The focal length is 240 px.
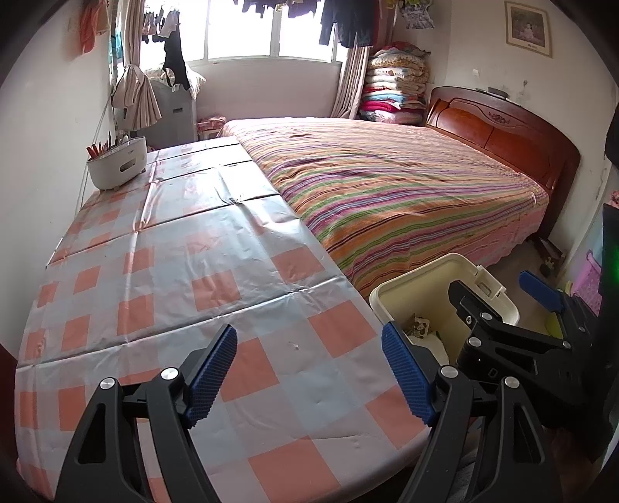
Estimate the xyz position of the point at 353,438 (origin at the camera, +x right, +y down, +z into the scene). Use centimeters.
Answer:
(3.8, 15.1, 16.1)

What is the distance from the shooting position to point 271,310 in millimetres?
262

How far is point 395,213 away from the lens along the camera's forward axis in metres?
0.446

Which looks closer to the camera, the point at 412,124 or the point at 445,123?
the point at 445,123

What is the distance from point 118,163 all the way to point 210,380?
2.372ft

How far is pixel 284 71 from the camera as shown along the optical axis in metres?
2.058

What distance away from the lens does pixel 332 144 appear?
2.627 feet

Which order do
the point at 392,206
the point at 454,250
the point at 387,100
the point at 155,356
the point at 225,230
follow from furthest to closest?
the point at 387,100 > the point at 454,250 > the point at 392,206 > the point at 225,230 > the point at 155,356

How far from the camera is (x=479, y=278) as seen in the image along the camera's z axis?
0.328 metres

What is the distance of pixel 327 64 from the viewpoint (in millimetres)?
2151

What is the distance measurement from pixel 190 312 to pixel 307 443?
0.191 m

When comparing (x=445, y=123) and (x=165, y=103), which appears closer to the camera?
(x=165, y=103)

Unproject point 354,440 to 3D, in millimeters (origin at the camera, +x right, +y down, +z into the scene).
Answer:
(38, 152, 159)

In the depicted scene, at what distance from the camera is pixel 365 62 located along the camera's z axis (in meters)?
2.006

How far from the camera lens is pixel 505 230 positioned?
2.477ft

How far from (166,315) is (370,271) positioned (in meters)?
0.354

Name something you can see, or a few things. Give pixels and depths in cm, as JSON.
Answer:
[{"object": "checked tablecloth", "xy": [162, 279], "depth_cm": 28.3}]

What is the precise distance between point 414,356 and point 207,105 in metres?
2.807
